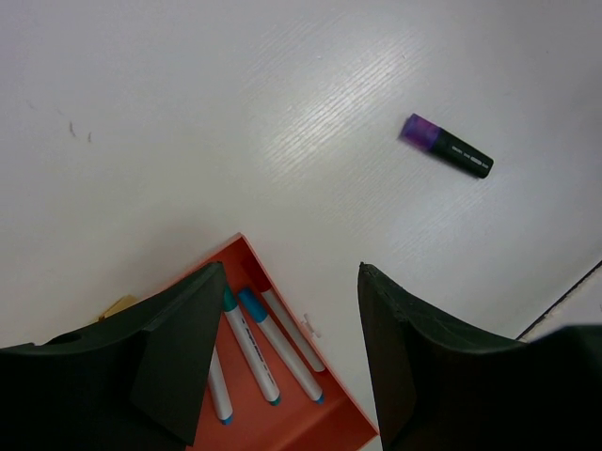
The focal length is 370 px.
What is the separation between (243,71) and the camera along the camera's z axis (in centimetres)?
35.3

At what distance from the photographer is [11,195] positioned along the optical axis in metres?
0.336

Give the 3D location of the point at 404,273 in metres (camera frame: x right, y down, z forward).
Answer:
(0.109, 0.052, 0.399)

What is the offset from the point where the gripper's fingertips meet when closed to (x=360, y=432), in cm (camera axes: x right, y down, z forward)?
(5.2, 14.7, 14.3)

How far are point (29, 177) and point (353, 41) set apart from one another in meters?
0.333

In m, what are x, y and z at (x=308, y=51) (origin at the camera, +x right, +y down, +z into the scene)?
(0.003, -0.172, 0.360)

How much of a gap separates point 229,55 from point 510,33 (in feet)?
0.972

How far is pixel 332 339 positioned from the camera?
15.57 inches

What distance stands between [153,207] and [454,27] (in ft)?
1.167

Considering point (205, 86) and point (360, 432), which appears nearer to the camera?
point (360, 432)

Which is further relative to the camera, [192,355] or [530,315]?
[530,315]

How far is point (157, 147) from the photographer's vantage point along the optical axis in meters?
0.350

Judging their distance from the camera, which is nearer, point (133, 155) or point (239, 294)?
point (239, 294)

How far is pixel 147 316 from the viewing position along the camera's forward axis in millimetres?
90

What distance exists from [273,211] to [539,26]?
0.348m

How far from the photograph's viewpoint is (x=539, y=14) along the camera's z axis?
0.390 metres

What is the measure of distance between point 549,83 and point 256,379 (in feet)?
1.415

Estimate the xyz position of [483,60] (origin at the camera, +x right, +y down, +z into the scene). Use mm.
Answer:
(189, -175, 387)

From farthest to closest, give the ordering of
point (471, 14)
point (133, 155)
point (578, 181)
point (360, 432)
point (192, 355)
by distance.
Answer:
point (578, 181) → point (471, 14) → point (133, 155) → point (360, 432) → point (192, 355)

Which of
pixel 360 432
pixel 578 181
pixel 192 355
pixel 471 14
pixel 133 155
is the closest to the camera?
pixel 192 355

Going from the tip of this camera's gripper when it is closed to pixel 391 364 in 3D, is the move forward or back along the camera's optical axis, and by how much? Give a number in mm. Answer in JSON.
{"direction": "back", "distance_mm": 52}

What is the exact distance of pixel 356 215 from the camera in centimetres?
38.5

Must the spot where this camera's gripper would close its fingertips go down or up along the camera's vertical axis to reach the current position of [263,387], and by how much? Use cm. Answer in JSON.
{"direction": "down", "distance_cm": 11.5}

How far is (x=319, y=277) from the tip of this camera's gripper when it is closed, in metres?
0.241

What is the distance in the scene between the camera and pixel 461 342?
0.231 feet

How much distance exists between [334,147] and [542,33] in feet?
0.855

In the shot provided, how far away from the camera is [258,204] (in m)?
0.369
